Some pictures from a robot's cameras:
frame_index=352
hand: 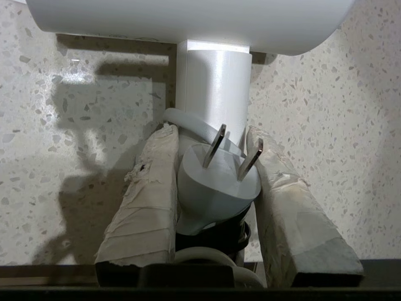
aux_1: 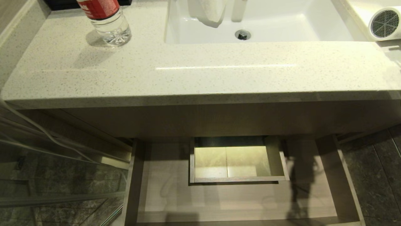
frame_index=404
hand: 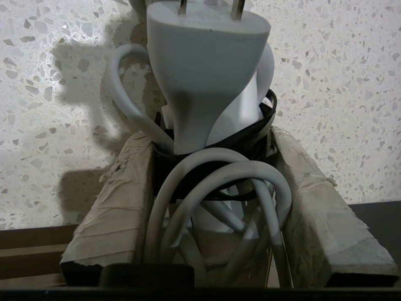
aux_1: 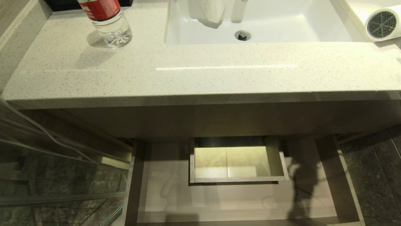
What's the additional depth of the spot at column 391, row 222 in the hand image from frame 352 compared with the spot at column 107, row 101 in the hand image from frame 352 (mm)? 91 millimetres
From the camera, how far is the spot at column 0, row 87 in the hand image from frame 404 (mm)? 104 millimetres
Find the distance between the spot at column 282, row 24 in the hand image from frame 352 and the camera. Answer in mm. 116 millimetres
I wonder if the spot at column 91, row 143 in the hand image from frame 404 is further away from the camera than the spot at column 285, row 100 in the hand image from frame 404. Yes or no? no
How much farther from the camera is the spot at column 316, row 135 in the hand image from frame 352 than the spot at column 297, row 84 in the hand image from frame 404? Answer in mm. 48 millimetres
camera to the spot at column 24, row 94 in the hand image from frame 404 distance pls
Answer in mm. 107 millimetres
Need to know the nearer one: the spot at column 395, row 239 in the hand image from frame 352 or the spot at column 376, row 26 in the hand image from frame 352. the spot at column 376, row 26 in the hand image from frame 352
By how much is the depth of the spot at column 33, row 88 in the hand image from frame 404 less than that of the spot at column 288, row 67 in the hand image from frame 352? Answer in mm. 68 millimetres
